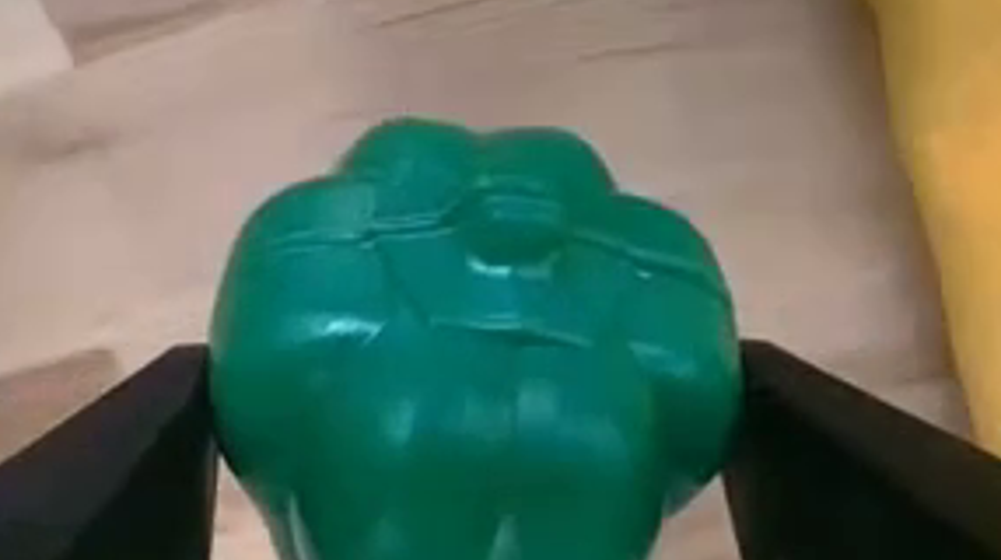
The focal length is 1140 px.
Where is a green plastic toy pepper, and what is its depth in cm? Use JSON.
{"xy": [477, 379], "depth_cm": 8.8}
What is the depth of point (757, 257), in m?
0.158
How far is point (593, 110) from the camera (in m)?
0.148
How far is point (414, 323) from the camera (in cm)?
9.1
